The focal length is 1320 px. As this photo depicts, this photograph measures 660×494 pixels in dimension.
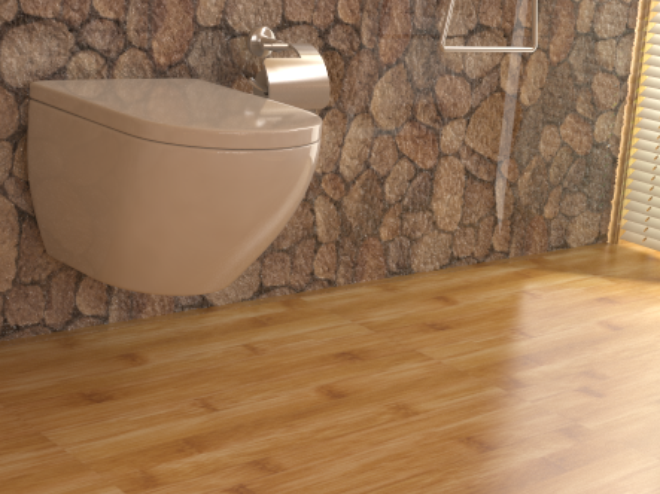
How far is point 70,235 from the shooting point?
2.46m

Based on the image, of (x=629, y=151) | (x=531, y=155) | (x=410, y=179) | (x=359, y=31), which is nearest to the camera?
(x=359, y=31)

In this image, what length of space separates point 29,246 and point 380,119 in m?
0.88

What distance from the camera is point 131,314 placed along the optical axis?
9.07 feet

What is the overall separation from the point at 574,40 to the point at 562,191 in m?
0.41

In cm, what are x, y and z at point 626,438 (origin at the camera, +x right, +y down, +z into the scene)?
(54, 35, 238)

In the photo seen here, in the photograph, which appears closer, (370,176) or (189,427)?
(189,427)

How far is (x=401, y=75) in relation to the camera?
306 cm

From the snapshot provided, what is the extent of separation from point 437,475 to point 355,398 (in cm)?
34

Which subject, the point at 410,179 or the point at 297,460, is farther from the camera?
the point at 410,179

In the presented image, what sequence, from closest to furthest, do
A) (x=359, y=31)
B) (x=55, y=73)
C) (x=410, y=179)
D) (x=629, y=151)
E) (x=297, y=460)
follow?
1. (x=297, y=460)
2. (x=55, y=73)
3. (x=359, y=31)
4. (x=410, y=179)
5. (x=629, y=151)

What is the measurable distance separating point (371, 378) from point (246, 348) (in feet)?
0.90

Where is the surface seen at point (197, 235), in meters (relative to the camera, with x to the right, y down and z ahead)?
(-0.22, -0.02, 2.28)

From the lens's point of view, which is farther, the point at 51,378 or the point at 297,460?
the point at 51,378

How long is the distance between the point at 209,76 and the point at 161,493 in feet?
3.23

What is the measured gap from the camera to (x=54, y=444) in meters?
2.20

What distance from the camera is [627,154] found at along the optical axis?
3698 millimetres

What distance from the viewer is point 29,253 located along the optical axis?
258cm

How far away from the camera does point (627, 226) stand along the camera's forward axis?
3.74 meters

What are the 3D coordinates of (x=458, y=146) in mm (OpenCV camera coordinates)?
(316, -248, 3245)

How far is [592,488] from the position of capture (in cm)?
217

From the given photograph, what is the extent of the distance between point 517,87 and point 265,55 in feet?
2.68

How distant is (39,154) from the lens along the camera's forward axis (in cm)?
247
